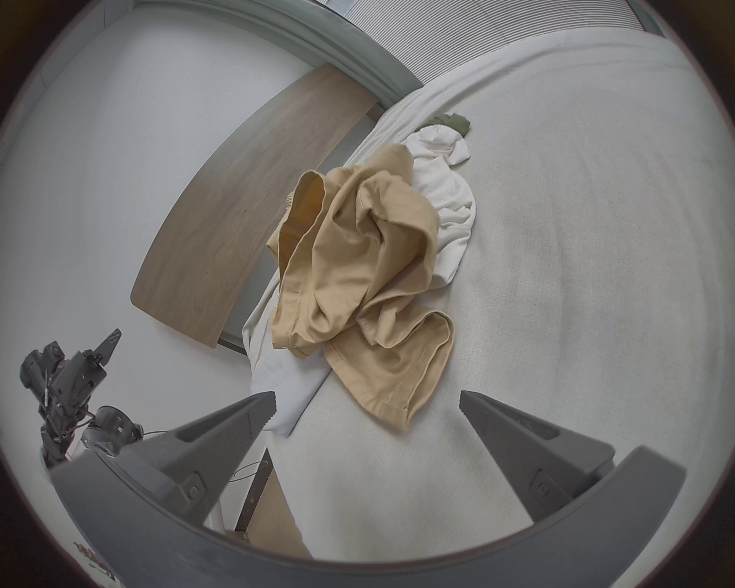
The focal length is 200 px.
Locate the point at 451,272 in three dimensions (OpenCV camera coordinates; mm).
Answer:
(69, -19, 153)

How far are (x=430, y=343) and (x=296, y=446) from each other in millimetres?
215

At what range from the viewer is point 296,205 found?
18.1 cm

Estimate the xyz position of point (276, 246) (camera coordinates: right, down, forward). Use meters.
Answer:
(-0.116, -0.063, 0.239)

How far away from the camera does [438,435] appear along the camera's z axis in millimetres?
108

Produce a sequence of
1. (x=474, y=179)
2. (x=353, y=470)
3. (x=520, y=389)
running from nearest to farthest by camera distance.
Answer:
1. (x=520, y=389)
2. (x=353, y=470)
3. (x=474, y=179)

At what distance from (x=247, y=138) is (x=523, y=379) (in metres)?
1.024

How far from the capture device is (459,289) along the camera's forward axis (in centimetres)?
15.0

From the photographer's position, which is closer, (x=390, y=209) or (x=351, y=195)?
(x=390, y=209)

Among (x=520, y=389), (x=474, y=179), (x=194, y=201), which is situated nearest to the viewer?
(x=520, y=389)

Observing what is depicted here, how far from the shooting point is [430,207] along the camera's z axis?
128 mm

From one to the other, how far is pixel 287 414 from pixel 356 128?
130.6 centimetres

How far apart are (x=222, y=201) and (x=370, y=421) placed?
830 mm

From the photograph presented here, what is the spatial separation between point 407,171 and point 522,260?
0.142 m

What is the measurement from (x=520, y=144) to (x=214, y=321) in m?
0.910

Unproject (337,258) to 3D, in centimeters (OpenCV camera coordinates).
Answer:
(-2.5, -3.2, 16.8)

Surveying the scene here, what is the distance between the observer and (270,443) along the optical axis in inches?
9.94

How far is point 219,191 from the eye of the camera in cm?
58.1

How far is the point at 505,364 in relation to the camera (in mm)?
101

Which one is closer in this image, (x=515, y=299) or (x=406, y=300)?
(x=515, y=299)

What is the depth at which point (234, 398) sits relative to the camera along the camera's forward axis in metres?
0.732

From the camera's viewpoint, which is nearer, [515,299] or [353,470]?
[515,299]

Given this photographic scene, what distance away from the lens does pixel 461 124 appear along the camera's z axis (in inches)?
8.95
